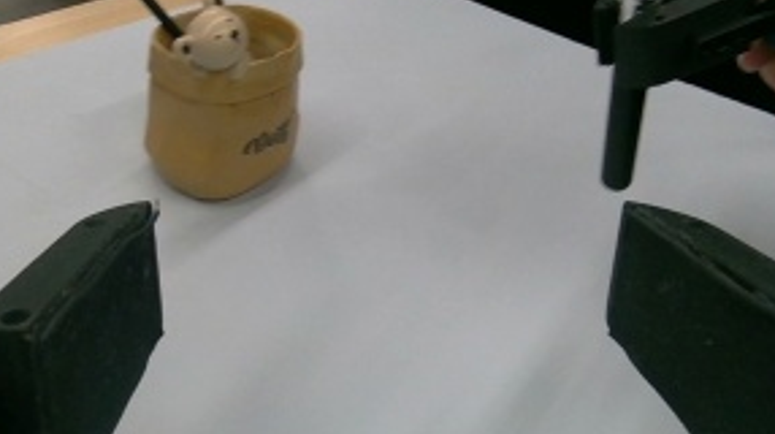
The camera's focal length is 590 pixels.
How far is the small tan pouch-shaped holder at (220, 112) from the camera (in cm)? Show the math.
Actual size: about 7.4 cm
Edges: (150, 98), (296, 106)
Apparent size = sqrt((296 - 150)^2 + (106 - 98)^2) = 146 px
Depth = focal length * actual size / apparent size = 590 * 7.4 / 146 = 29.9 cm
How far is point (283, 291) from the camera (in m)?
0.274
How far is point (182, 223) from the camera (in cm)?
30.0
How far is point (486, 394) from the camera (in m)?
0.242
